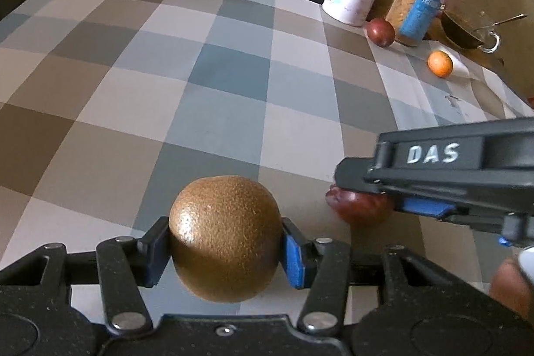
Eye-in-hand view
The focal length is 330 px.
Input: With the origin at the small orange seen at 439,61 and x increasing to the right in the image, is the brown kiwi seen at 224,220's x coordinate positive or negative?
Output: negative
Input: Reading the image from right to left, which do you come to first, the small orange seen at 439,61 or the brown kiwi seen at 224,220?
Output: the small orange
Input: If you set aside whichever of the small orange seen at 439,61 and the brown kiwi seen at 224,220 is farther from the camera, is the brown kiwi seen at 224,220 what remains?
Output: yes
